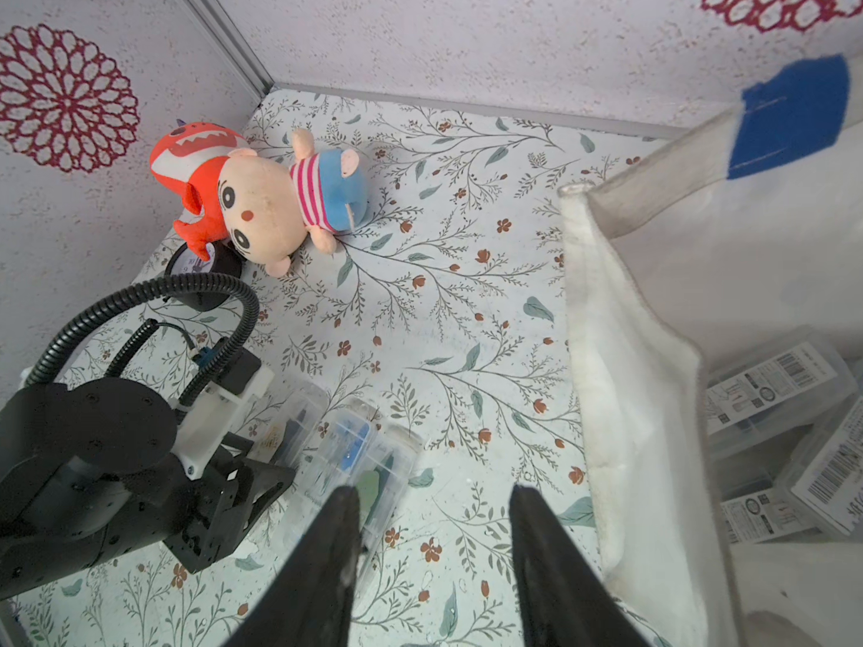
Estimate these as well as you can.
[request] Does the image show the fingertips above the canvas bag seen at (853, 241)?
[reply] No.
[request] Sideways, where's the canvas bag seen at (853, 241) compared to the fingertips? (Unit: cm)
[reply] Compared with the fingertips, the canvas bag sits off to the side by 23 cm to the right.
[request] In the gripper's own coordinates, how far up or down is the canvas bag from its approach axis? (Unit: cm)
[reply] Viewed through the wrist-mounted camera, the canvas bag is displaced vertically from the gripper's boresight by 1 cm up.
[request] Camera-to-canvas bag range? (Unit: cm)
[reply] The range from the camera to the canvas bag is 22 cm.
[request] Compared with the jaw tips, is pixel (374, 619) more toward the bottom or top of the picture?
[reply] Pixel (374, 619) is nearer the bottom of the picture than the jaw tips.
